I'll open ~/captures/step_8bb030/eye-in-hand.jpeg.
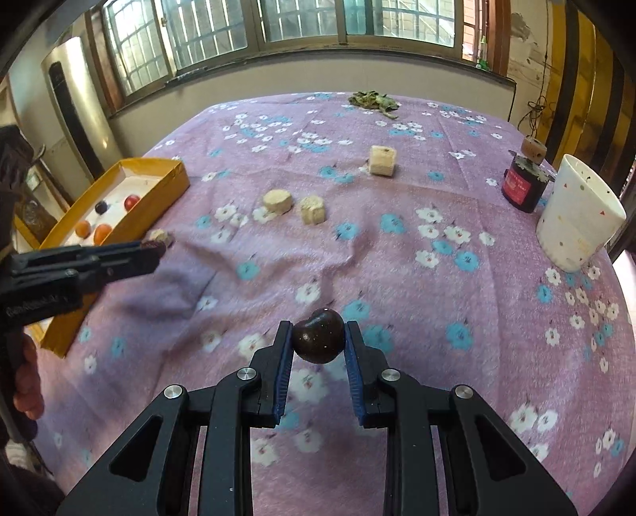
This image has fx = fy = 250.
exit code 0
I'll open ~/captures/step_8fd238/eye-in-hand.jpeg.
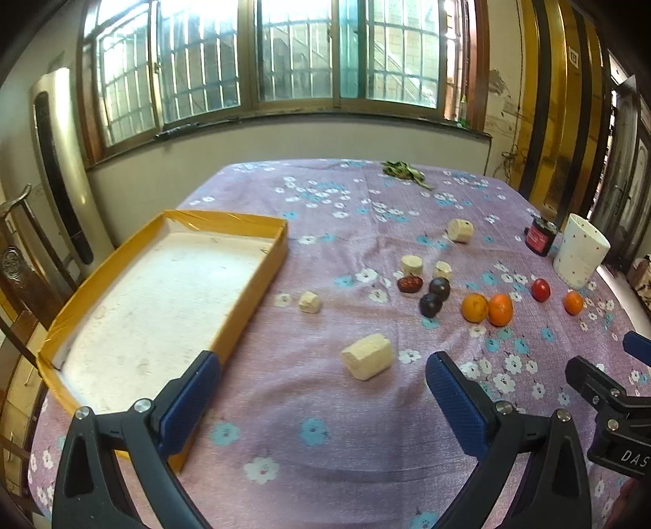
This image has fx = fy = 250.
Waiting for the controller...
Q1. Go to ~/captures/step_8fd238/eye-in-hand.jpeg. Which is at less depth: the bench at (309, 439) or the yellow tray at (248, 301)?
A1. The bench

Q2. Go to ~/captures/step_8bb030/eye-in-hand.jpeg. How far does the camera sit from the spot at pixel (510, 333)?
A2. 14.2 centimetres

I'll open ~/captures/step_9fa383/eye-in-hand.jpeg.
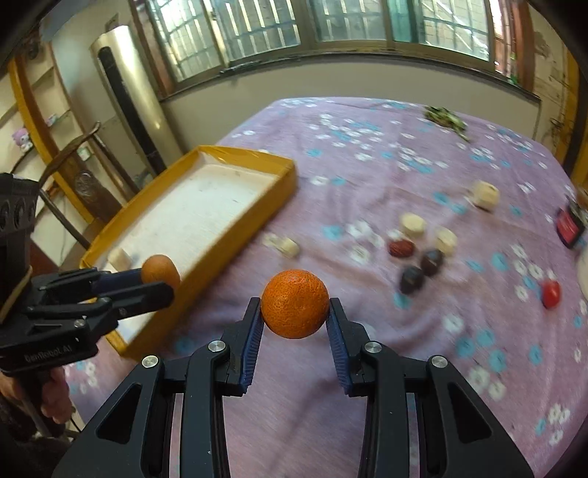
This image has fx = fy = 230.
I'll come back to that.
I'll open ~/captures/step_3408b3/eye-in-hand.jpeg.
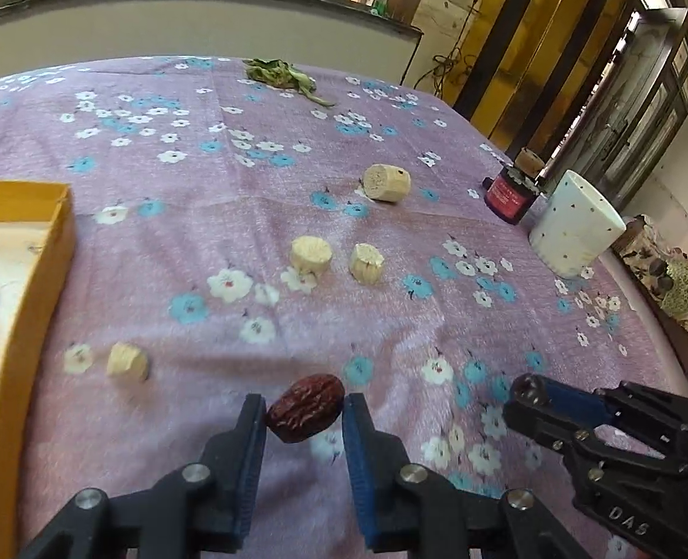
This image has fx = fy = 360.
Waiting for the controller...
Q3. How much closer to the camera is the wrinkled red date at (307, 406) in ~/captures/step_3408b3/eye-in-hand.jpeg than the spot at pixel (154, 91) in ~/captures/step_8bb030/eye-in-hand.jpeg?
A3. 93.0 centimetres

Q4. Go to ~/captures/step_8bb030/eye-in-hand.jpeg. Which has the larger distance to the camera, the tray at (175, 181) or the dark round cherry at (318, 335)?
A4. The tray

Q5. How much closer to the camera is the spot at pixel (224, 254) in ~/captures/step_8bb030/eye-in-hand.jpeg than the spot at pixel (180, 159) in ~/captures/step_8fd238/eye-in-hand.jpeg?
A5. 97.4 centimetres

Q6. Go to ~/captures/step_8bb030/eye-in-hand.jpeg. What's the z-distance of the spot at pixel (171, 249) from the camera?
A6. 23.2 centimetres

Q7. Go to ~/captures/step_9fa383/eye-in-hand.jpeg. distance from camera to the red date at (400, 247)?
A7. 20.0 centimetres

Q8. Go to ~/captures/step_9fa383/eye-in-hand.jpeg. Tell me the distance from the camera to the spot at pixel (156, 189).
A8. 34.3 centimetres

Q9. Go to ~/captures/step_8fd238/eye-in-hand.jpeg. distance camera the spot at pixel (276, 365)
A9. 20.7 centimetres

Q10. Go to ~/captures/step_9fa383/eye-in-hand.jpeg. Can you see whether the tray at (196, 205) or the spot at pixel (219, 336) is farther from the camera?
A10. The tray at (196, 205)

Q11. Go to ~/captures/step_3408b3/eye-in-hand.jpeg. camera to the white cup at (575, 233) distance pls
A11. 34.3 centimetres

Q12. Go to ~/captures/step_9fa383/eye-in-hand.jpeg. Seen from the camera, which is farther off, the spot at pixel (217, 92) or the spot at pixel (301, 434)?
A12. The spot at pixel (217, 92)

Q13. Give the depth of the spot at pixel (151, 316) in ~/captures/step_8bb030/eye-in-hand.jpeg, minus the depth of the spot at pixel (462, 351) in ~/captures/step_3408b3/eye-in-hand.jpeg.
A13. -6.3 centimetres

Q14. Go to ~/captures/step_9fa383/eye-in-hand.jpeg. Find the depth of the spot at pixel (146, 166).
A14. 161.1 centimetres

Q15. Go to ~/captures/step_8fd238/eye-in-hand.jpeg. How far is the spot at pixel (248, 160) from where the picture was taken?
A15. 122.2 centimetres

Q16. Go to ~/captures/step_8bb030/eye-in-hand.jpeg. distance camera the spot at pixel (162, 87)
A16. 103.9 centimetres

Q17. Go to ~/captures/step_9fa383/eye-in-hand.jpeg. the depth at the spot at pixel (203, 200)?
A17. 33.1 centimetres

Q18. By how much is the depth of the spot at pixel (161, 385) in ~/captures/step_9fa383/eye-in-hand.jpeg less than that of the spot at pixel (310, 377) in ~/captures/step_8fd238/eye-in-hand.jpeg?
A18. 14.0 centimetres

